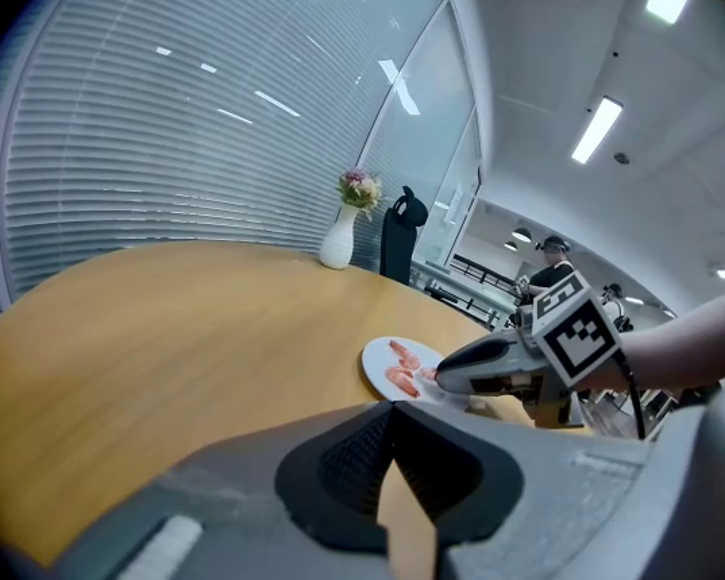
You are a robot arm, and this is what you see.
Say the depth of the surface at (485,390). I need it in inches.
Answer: 7.1 inches
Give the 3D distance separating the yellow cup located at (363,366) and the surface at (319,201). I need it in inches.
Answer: There isn't a yellow cup in this view.
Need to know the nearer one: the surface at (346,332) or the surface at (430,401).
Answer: The surface at (430,401)
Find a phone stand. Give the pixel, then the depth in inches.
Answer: I don't see any phone stand in this image.
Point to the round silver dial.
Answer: I can't see the round silver dial here.
